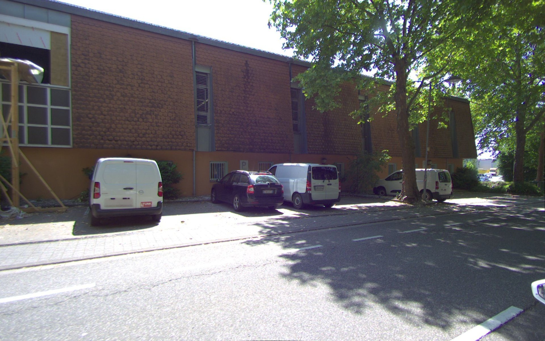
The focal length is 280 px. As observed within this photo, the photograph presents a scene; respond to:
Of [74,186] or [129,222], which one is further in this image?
[74,186]

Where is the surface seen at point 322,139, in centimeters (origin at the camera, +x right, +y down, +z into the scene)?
(297, -197, 1712)

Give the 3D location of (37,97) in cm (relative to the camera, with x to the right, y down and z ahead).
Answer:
(-899, -274, 1061)

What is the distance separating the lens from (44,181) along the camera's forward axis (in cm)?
1093

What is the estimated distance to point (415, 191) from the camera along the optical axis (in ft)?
47.3

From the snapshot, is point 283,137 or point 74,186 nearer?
point 74,186

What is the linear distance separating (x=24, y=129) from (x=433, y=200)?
17904 millimetres

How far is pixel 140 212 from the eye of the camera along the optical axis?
7.61 metres

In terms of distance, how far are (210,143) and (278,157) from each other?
4.31 meters

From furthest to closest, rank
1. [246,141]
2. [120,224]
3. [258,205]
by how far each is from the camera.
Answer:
[246,141]
[258,205]
[120,224]

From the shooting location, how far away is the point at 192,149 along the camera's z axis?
13.0 metres

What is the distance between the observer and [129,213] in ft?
24.6

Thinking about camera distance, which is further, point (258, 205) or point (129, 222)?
point (258, 205)

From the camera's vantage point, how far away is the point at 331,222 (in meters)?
8.47

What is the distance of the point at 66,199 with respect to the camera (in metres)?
11.3

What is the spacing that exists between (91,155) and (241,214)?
712 centimetres

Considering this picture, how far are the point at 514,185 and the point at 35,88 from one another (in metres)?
31.2

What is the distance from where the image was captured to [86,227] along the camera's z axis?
24.1 ft

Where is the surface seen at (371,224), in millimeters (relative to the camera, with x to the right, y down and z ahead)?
(2883, 1480, 8287)

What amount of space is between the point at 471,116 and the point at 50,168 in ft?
118

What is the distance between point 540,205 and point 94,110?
68.1 feet

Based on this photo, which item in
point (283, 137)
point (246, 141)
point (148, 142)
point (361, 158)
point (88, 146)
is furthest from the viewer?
point (361, 158)

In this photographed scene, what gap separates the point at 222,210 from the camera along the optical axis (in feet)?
35.4
